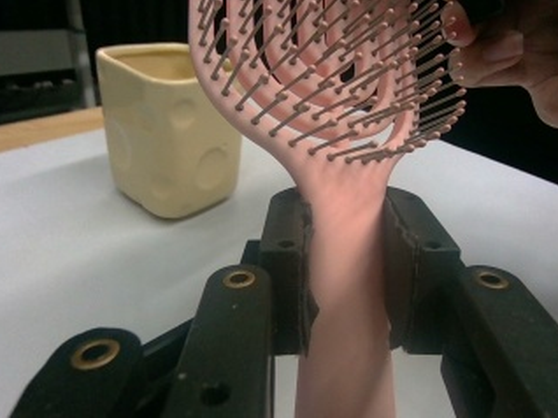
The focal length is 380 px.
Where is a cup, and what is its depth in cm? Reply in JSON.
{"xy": [174, 143], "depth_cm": 25.1}
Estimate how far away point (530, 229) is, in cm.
37.5
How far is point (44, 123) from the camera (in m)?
0.43
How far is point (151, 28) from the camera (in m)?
1.83
